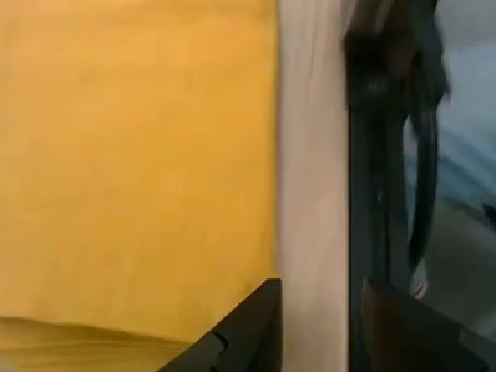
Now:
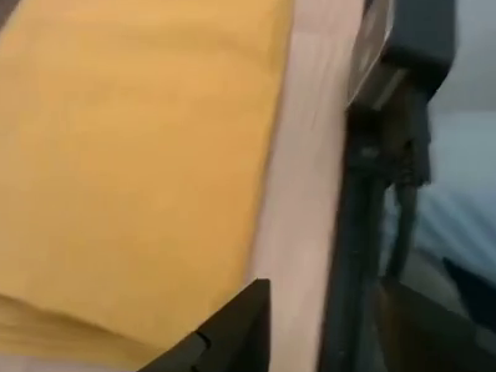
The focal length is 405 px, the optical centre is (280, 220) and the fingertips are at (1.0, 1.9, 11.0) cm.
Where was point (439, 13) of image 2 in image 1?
out of view
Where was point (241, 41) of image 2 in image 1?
out of view
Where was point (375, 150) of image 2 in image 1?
[383, 84]
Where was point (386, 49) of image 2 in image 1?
out of view
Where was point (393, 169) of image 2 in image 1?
[404, 96]
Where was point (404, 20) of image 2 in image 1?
out of view
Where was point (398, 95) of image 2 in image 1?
[398, 6]
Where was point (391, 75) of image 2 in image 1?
out of view
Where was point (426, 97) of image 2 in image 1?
[432, 2]
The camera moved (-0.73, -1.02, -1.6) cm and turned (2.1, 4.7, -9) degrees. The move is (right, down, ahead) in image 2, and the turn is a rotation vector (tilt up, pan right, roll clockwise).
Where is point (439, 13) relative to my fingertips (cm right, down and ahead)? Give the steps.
In image 1: out of view, so can't triangulate
Depth by eye ≈ 14.6 cm
Right of the camera ≈ 5.8 cm
Down from the camera ≈ -7.6 cm
Offset = (right, down, depth) - fingertips = (5.8, -7.6, 14.6) - (1.0, 1.9, 11.0) = (4.8, -9.5, 3.6) cm
Between the fingers? no
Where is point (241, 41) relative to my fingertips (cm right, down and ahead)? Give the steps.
In image 1: out of view, so can't triangulate
Depth by eye ≈ 18.9 cm
Right of the camera = (x - centre x) × depth / focal length = (241 - 280) × 18.9 / 405 = -1.8 cm
Down from the camera = (y - centre y) × depth / focal length = (41 - 220) × 18.9 / 405 = -8.4 cm
Offset = (right, down, depth) - fingertips = (-1.8, -8.4, 18.9) - (1.0, 1.9, 11.0) = (-2.8, -10.3, 7.9) cm
Between the fingers? no
